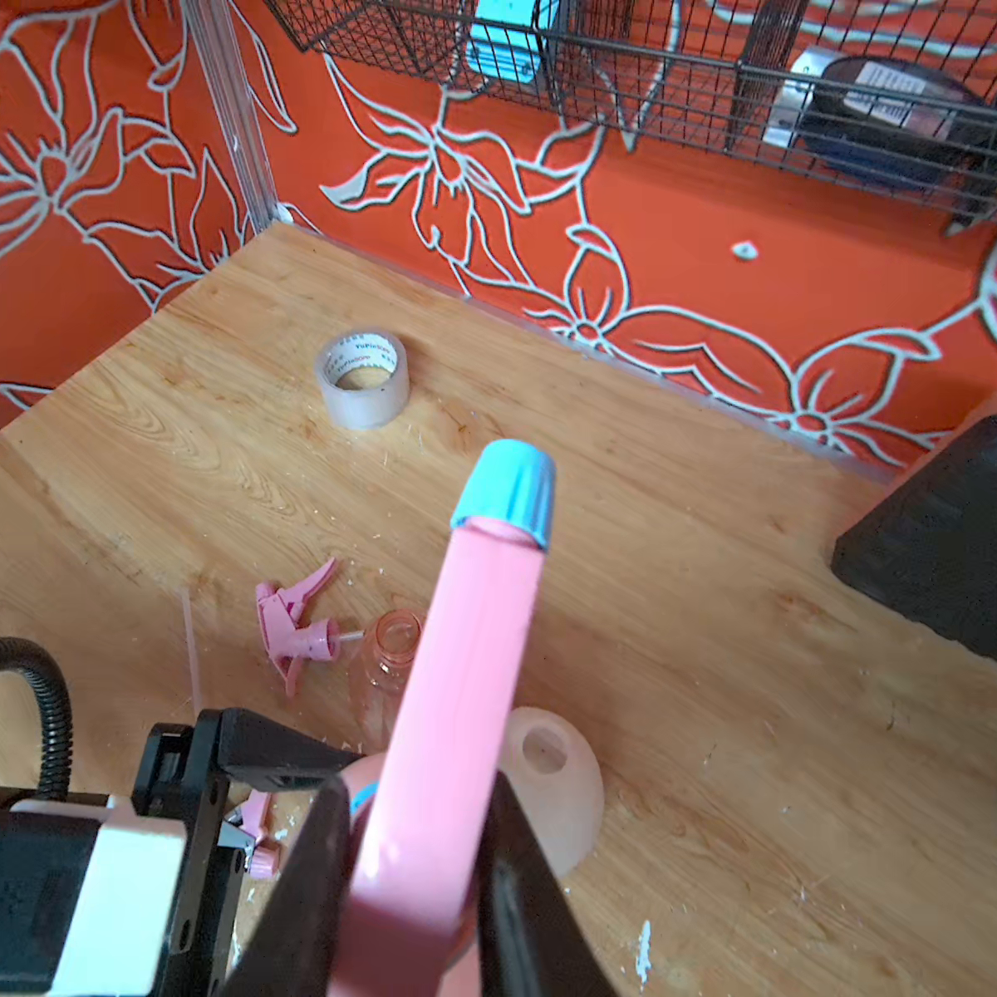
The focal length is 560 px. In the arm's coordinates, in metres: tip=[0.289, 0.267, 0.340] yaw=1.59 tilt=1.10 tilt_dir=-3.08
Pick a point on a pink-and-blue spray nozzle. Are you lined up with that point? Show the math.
Pink-and-blue spray nozzle: at (469, 638)
Going straight down, the gripper lands at: (419, 804)
Offset right in the picture ≈ 0.009 m
Offset up in the picture ≈ 0.016 m
Picture right, in the arm's axes = (cos(yaw), sin(yaw)) = (cos(1.59), sin(1.59)) = (-0.019, 1.000)
Picture up, in the arm's axes = (-sin(yaw), cos(yaw)) = (-1.000, -0.019)
Move = offset right · picture right + offset up · picture up = 0.009 · (-0.019, 1.000) + 0.016 · (-1.000, -0.019) = (-0.016, 0.009) m
New position = tip + move = (0.289, 0.267) + (-0.016, 0.009) = (0.273, 0.276) m
Length of the move = √((-0.016)² + 0.009²) = 0.018 m
Lined up (within 0.02 m)? 0.018 < 0.02, so yes
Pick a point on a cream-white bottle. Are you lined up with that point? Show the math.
Cream-white bottle: at (550, 778)
Going straight down, the gripper lands at: (419, 804)
Offset right in the picture ≈ 0.048 m
Offset up in the picture ≈ 0.039 m
Picture right, in the arm's axes = (cos(yaw), sin(yaw)) = (cos(1.59), sin(1.59)) = (-0.019, 1.000)
Picture up, in the arm's axes = (-sin(yaw), cos(yaw)) = (-1.000, -0.019)
Move = offset right · picture right + offset up · picture up = 0.048 · (-0.019, 1.000) + 0.039 · (-1.000, -0.019) = (-0.040, 0.047) m
New position = tip + move = (0.289, 0.267) + (-0.040, 0.047) = (0.249, 0.314) m
Length of the move = √((-0.040)² + 0.047²) = 0.062 m
Lined up (within 0.02 m)? 0.062 ≥ 0.02, so no
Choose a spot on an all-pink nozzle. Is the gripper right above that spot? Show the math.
All-pink nozzle: at (287, 628)
Going straight down, the gripper lands at: (419, 804)
Offset right in the picture ≈ -0.131 m
Offset up in the picture ≈ 0.165 m
Picture right, in the arm's axes = (cos(yaw), sin(yaw)) = (cos(1.59), sin(1.59)) = (-0.019, 1.000)
Picture up, in the arm's axes = (-sin(yaw), cos(yaw)) = (-1.000, -0.019)
Move = offset right · picture right + offset up · picture up = -0.131 · (-0.019, 1.000) + 0.165 · (-1.000, -0.019) = (-0.163, -0.134) m
New position = tip + move = (0.289, 0.267) + (-0.163, -0.134) = (0.126, 0.133) m
Length of the move = √((-0.163)² + (-0.134)²) = 0.211 m
Lined up (within 0.02 m)? 0.211 ≥ 0.02, so no
